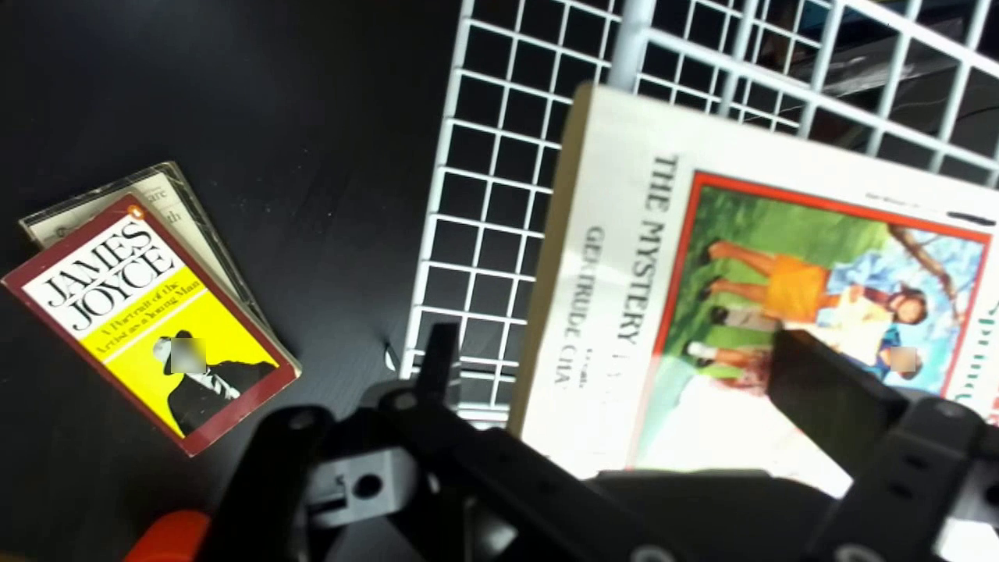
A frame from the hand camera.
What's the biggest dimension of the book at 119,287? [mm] about 183 mm
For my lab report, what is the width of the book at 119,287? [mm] about 107 mm
